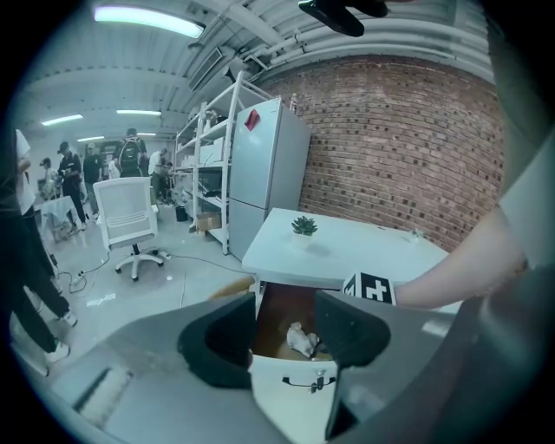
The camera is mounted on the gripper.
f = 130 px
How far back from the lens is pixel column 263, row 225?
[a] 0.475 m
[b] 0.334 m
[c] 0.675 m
a
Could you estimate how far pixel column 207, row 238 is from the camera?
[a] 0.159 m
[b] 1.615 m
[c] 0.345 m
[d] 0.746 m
b
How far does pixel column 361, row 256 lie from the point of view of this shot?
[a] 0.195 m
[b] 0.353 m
b
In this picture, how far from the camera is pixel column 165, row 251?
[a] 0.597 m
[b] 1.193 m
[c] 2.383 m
b
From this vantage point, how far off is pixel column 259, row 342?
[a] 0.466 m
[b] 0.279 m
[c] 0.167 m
b
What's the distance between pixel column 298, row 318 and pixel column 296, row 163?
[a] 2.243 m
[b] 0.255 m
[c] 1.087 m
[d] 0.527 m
c
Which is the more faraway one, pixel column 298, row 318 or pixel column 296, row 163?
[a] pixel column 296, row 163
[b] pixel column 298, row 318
a
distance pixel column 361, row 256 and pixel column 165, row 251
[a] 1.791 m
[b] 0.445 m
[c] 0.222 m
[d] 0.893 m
a
